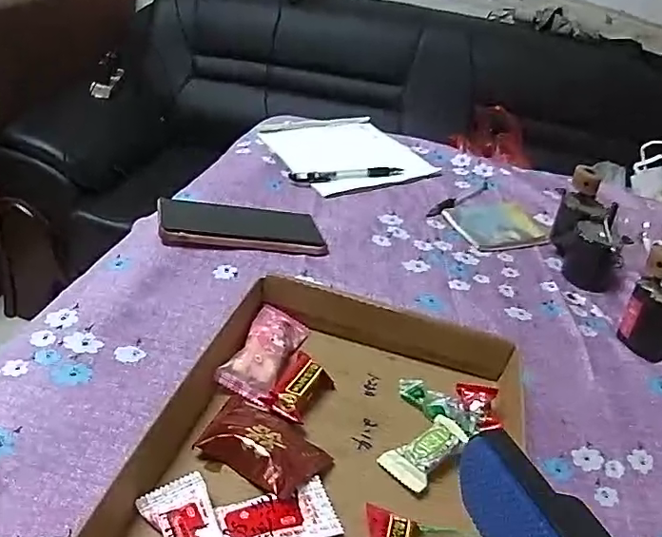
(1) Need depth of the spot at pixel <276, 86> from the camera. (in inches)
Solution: The estimated depth of the spot at pixel <276, 86> from the camera is 62.2in.
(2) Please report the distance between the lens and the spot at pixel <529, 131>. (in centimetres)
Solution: Along the camera's viewing axis, the spot at pixel <529, 131> is 153.4cm out.
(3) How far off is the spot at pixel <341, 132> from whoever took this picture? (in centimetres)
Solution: From where the picture was taken, the spot at pixel <341, 132> is about 81.0cm away.
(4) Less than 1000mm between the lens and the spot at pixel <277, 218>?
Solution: Yes
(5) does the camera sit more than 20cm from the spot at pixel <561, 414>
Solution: Yes
